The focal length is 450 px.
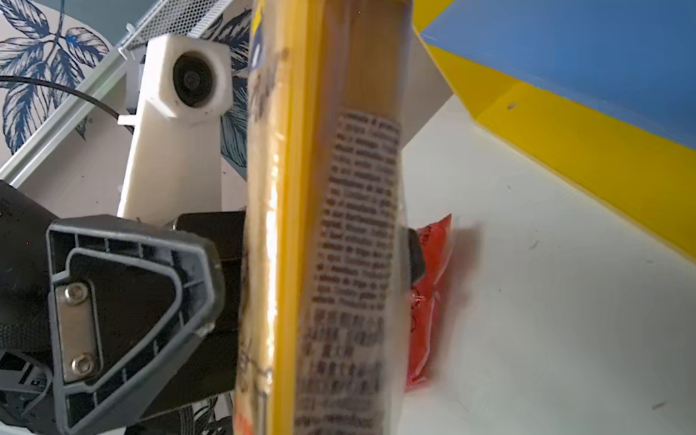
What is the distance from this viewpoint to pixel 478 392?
15.69 inches

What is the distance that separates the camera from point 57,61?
1.729 feet

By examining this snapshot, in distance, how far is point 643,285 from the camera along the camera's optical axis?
0.379 m

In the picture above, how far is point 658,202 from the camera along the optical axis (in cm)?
40.9

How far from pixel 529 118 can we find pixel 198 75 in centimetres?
45.6

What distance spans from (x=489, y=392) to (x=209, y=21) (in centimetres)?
48.2

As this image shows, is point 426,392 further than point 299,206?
Yes

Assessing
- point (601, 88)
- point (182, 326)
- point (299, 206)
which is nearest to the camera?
point (299, 206)

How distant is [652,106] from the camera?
0.942 ft

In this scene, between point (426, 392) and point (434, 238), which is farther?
point (434, 238)

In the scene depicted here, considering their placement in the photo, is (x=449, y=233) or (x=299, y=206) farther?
(x=449, y=233)

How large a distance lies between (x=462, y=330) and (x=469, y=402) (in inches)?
2.52

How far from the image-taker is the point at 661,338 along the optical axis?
0.352 meters

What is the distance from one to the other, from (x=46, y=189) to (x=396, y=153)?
63.9 cm

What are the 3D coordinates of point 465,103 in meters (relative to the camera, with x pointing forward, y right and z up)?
(0.604, 0.141, 0.136)

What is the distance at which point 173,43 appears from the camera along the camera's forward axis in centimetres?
17.8

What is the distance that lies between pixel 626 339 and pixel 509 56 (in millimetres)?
221

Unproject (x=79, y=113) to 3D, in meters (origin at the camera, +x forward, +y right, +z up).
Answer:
(0.523, -0.341, 0.124)

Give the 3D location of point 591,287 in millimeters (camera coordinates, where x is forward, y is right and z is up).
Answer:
(401, 187, -51)

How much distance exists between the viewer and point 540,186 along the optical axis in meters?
0.496

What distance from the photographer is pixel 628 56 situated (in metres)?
0.323

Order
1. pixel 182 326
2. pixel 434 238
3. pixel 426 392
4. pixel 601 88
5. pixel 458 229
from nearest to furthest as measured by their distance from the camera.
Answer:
pixel 182 326 → pixel 601 88 → pixel 426 392 → pixel 434 238 → pixel 458 229

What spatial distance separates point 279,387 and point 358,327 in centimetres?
1.7
